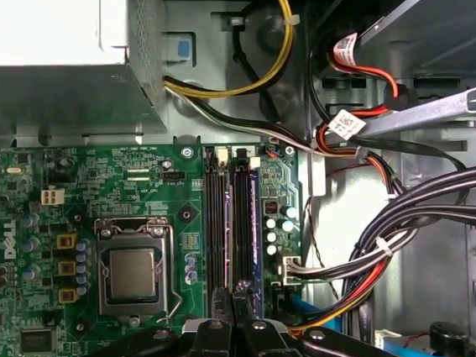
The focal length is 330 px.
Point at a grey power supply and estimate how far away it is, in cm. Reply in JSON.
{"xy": [27, 49], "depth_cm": 9.1}
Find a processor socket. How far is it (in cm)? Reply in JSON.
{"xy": [131, 271], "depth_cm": 22.5}
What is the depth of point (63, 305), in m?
0.227
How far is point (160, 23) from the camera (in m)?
0.200
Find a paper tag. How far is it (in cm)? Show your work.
Location: (347, 123)
Opposite edges: (334, 118), (356, 132)
Size in pixels = √((356 − 334)² + (132 − 118)²) = 26 px
Real size ≈ 1.3 cm
Depth = focal length × real size / size in pixels = 330 × 1.3 / 26 = 16.5 cm
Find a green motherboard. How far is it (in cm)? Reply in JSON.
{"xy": [110, 175], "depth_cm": 23.1}
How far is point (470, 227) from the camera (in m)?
0.260
